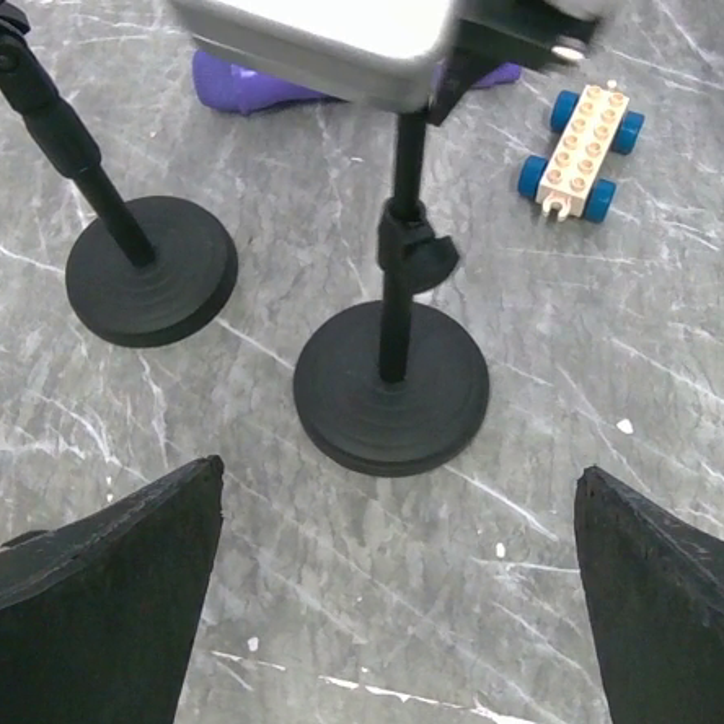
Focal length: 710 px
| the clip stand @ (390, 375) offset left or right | Left by 1.6 centimetres |
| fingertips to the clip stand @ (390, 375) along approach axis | 18.6 centimetres |
